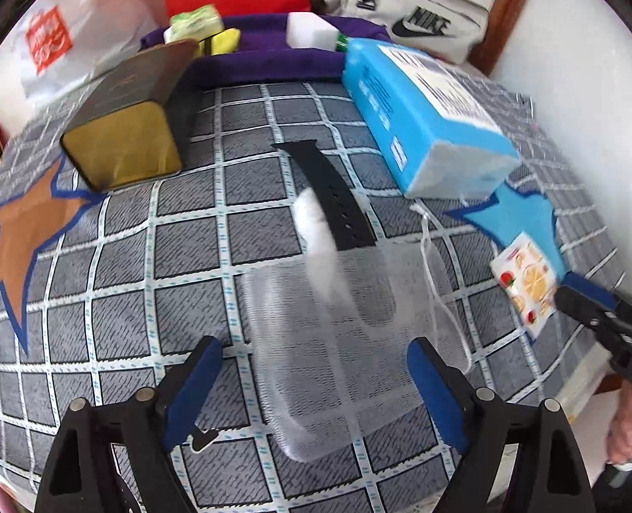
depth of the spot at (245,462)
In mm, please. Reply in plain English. The z-distance from the camera to the spot at (245,462) is 88 mm.
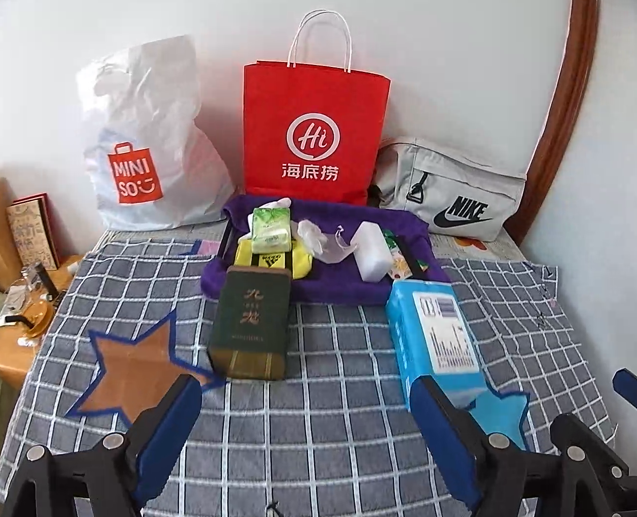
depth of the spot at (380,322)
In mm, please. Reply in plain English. The z-distance from the camera to the spot at (380,322) is 396 mm.
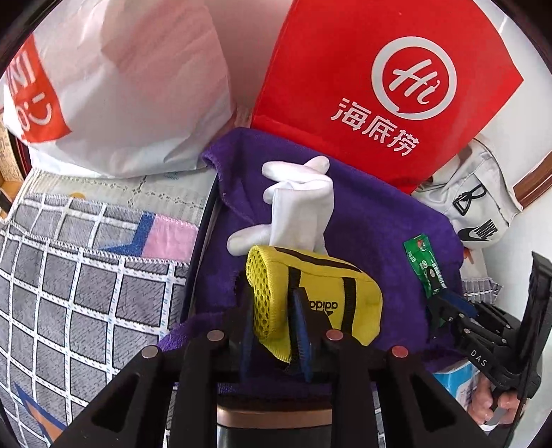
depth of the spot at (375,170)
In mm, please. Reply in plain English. The z-distance from the camera to the spot at (375,170) is 222 mm.
